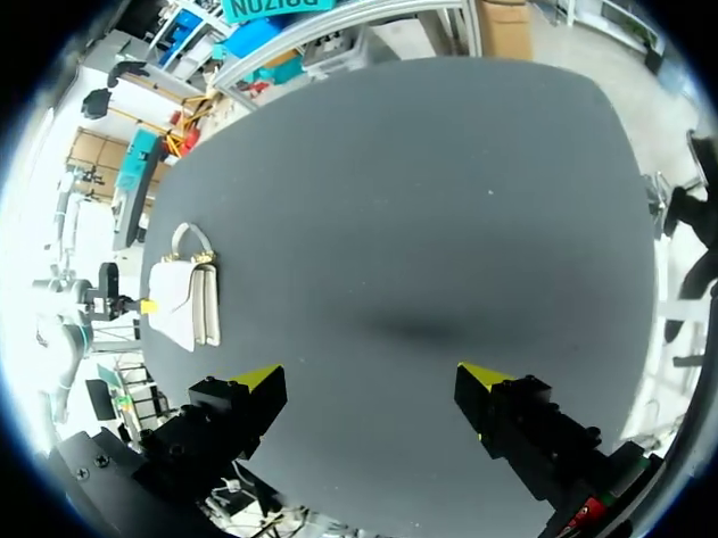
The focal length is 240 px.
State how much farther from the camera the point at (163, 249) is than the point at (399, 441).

28.6 centimetres

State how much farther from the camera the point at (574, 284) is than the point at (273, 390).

5.0 centimetres

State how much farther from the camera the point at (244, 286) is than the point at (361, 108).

4.4 centimetres

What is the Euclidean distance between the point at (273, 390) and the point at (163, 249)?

62.9 centimetres

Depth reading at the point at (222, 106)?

185.8 centimetres

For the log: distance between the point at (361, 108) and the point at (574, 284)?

31.7 centimetres

